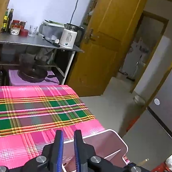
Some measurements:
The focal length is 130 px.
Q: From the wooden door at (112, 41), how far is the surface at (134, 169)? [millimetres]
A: 1761 millimetres.
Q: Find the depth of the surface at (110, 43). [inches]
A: 66.1 inches.
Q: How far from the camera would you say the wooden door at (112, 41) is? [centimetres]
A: 166.5 centimetres.
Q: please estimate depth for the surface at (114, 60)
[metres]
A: 1.937 metres.
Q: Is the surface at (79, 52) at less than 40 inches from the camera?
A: No.
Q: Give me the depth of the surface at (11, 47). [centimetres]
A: 120.6 centimetres.
